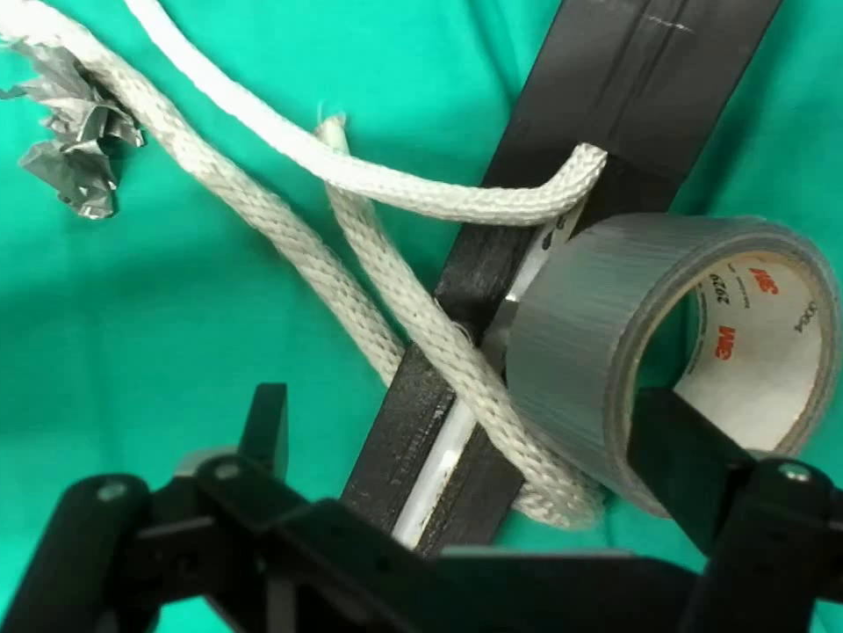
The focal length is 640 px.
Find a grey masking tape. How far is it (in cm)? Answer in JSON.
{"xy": [648, 258], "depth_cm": 20.0}
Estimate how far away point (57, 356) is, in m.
0.37
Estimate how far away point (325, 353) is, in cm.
31.5
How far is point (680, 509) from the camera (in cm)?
13.8
